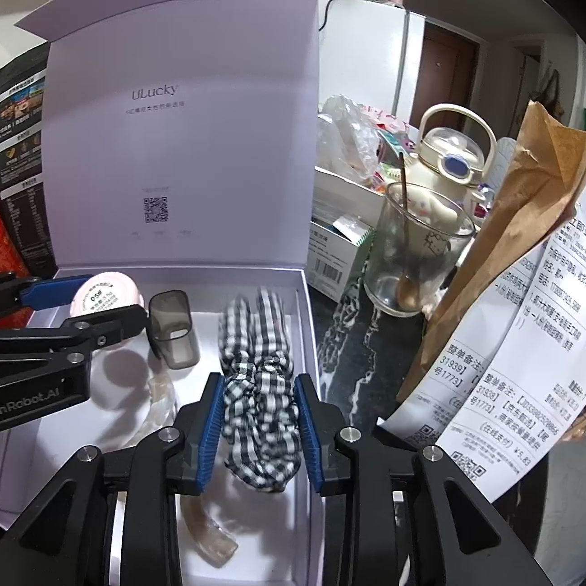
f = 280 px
Question: With the camera as the reference point, is the white box located at 233,235 closer or farther than the gingham scrunchie?
Answer: Farther

Question: Is the gingham scrunchie narrower than 40mm or not? Yes or no?
Answer: Yes

Question: In this photo, would you say the gingham scrunchie is down or up from the white box located at 233,235?
Answer: Down

